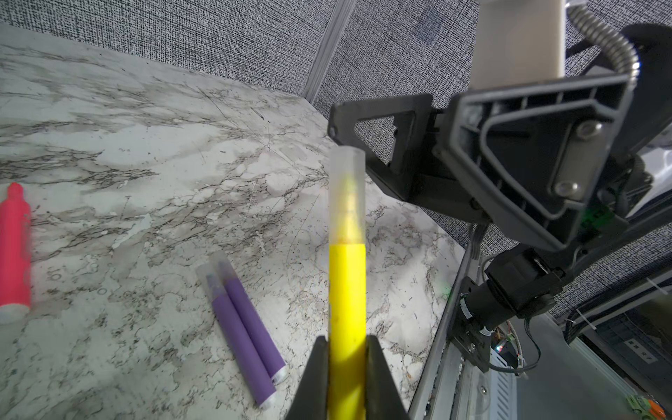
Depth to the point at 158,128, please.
about 341 mm

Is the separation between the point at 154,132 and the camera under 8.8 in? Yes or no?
no

